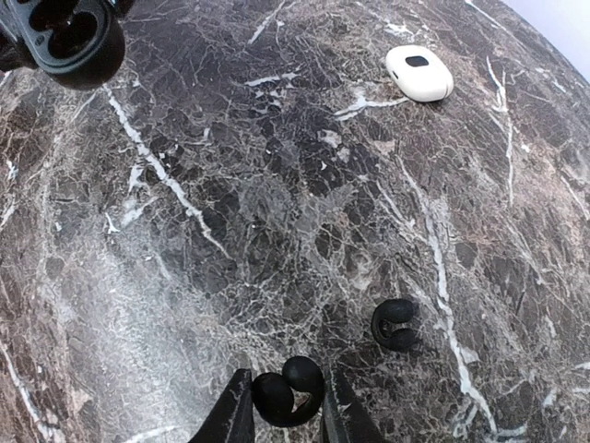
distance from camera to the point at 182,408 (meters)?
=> Around 0.137 meters.
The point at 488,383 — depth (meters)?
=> Its depth is about 0.136 meters.
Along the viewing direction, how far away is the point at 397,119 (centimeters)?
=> 20.4 centimeters or so.
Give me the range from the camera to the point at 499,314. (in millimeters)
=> Approximately 151 millimeters.
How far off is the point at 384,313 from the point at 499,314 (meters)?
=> They're about 0.077 meters apart.
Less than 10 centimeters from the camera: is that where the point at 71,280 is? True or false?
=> false
